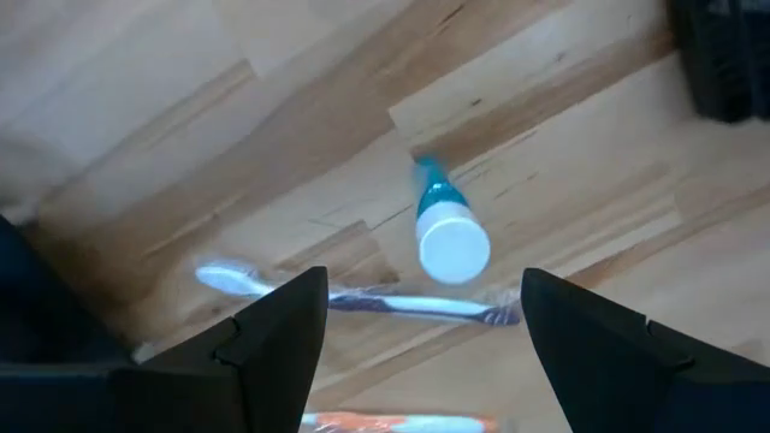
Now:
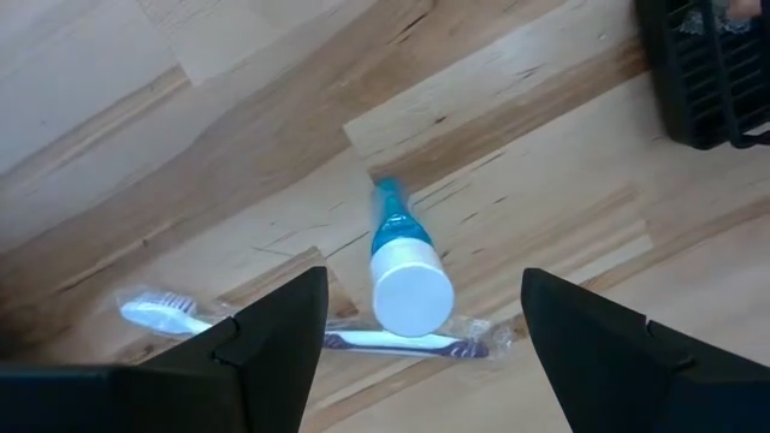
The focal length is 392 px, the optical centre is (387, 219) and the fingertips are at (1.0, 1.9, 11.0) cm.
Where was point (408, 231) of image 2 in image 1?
[450, 197]
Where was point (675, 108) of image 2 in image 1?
[704, 87]
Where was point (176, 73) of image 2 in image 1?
[243, 66]
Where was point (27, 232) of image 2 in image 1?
[118, 206]
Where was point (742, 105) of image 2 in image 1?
out of view
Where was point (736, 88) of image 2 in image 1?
[763, 66]
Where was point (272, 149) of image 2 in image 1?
[324, 132]
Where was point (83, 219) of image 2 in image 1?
[164, 195]
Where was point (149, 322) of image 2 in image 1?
[219, 285]
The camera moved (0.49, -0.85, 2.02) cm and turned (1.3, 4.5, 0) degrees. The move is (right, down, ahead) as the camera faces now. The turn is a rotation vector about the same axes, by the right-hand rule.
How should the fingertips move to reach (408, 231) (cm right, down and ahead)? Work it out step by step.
Same point in image 1: (450, 197)
Lens distortion: small
With the camera's turn undone = (450, 197) rotated by (-1.3, -4.5, 0) degrees = (419, 206)
Parallax in y = 206 − 231 = -25 px
Pixels from centre = 206 − 219 = -13 px
Depth = (focal length × move down − pixels from centre × move ahead) / parallax = (392 × (-0.85) − (-13) × 2.02) / (-25) = (-333.2 − (-26.26)) / (-25) = -306.94 / (-25) = 12.3 cm
Right of the camera = (x − centre x) × depth / focal length = (408 − 387) × 12.3 / 392 = 0.7 cm
Down from the camera = (y − centre y) × depth / focal length = (231 − 219) × 12.3 / 392 = 0.4 cm
From the fingertips = (right, down, depth) − fingertips = (0.7, 0.4, 12.3) − (1.0, 1.9, 11.0) = (-0.3, -1.5, 1.3) cm
Would the fingertips close on that exact spot? no
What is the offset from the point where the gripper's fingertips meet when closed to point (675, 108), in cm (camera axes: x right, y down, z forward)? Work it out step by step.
Same point in image 1: (704, 87)
Lens distortion: small
With the camera's turn undone = (704, 87) rotated by (-1.3, -4.5, 0) degrees = (654, 104)
Parallax in x = 654 − 675 = -21 px
Pixels from centre = 654 − 387 = 267 px
Depth = (focal length × move right − pixels from centre × move ahead) / parallax = (392 × 0.49 − 267 × 2.02) / (-21) = (192.08 − 539.34) / (-21) = -347.26 / (-21) = 16.5 cm
Right of the camera ≈ 12.3 cm
Down from the camera ≈ -4.7 cm
From the fingertips = (right, down, depth) − fingertips = (12.3, -4.7, 16.5) − (1.0, 1.9, 11.0) = (11.3, -6.6, 5.5) cm
Would the fingertips close on that exact spot? no
